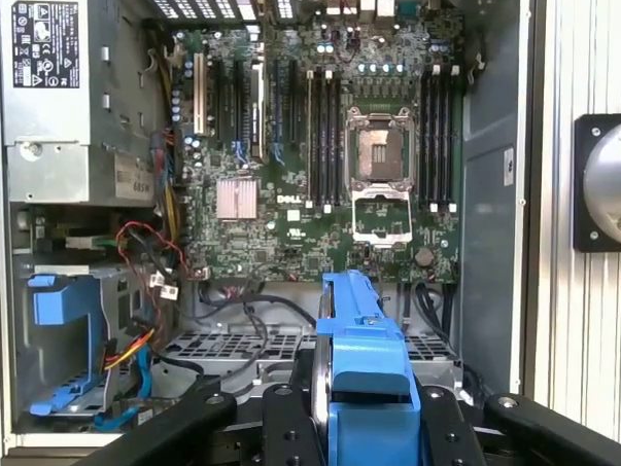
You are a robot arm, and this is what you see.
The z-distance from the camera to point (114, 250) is 40 cm.
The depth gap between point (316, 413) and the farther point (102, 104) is 23 cm.
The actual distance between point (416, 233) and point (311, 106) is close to 18 cm.
